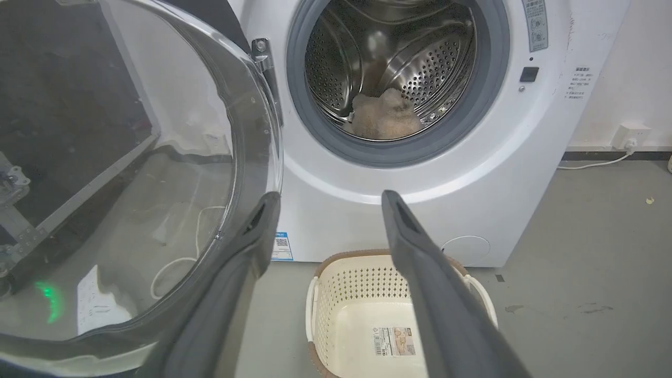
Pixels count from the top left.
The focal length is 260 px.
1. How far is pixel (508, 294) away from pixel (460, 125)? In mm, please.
About 442 millimeters, straight-line.
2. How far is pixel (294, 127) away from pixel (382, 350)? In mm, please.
About 471 millimeters, straight-line.
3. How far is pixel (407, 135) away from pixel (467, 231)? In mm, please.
About 251 millimeters, straight-line.
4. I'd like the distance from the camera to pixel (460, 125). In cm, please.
Roughly 43 centimeters from the viewpoint.
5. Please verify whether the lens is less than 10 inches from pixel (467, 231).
No.
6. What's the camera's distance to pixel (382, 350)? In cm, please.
Around 51 centimeters.
